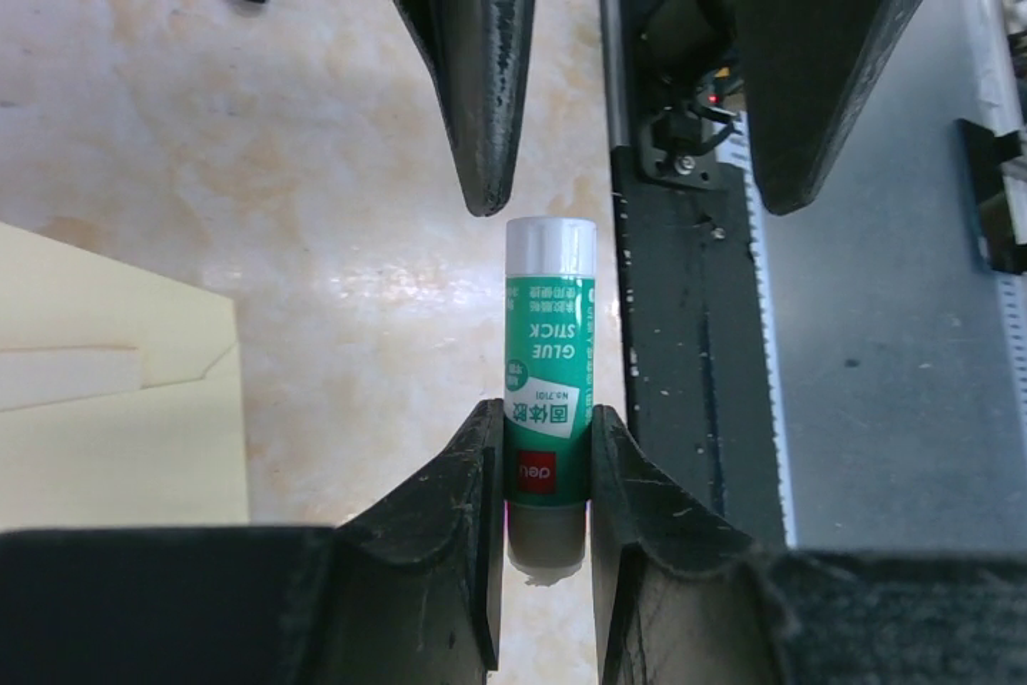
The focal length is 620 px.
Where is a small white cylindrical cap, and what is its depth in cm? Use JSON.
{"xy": [551, 241], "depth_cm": 12.5}
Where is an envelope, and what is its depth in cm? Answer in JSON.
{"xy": [89, 381], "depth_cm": 24.5}
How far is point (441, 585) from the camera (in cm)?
6.4
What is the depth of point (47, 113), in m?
0.256
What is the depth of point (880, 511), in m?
0.467
